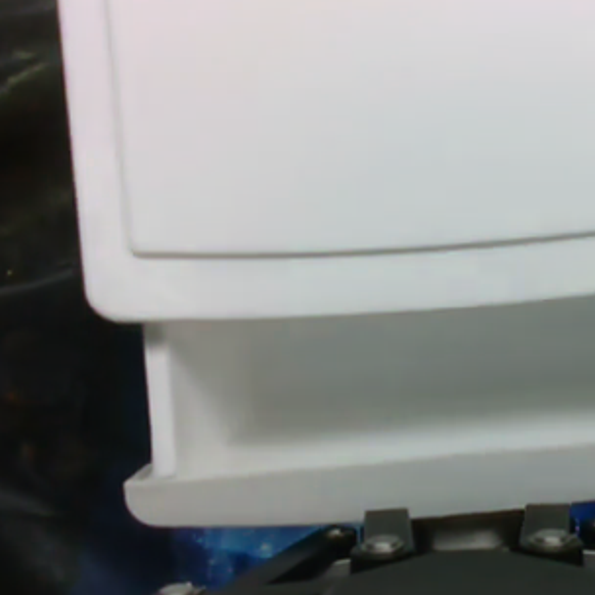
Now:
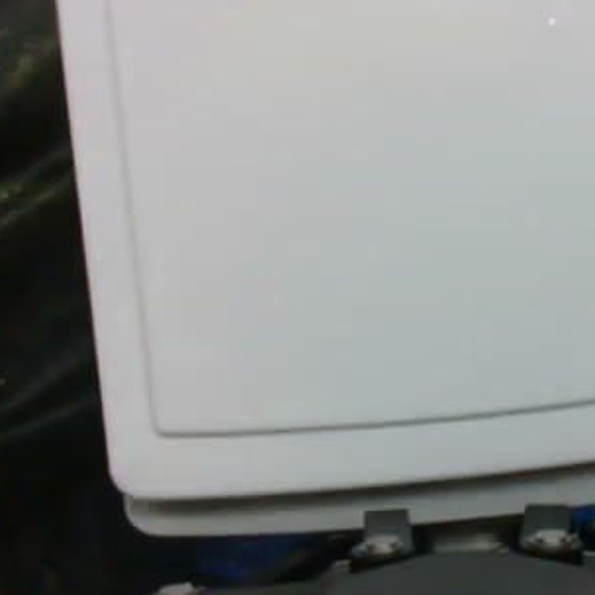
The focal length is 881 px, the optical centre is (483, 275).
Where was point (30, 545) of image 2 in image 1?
[9, 414]
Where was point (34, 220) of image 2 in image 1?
[36, 94]
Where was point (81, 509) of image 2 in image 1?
[62, 382]
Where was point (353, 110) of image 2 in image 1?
out of view
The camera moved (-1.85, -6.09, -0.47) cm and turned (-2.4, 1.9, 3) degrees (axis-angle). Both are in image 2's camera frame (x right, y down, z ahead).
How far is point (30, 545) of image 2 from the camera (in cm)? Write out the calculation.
Same point in image 1: (9, 414)
Lens distortion: small
Without the rotation = (9, 414) rotated by (2.4, -1.9, -3) degrees = (-19, 404)
Disparity in y = 404 - 545 = -141 px
Pixels from centre = 404 - 275 = 129 px
Depth = (focal length * move down - pixels from centre * move ahead) / disparity = (881 * (-6.09) - 129 * (-0.47)) / (-141) = (-5365.29 - (-60.63)) / (-141) = -5304.66 / (-141) = 37.6 cm
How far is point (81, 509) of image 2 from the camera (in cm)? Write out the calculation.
Same point in image 1: (62, 382)
Lens distortion: small
Without the rotation = (62, 382) rotated by (2.4, -1.9, -3) degrees = (33, 369)
Disparity in y = 369 - 509 = -140 px
Pixels from centre = 369 - 275 = 94 px
Depth = (focal length * move down - pixels from centre * move ahead) / disparity = (881 * (-6.09) - 94 * (-0.47)) / (-140) = (-5365.29 - (-44.18)) / (-140) = -5321.11 / (-140) = 38.0 cm
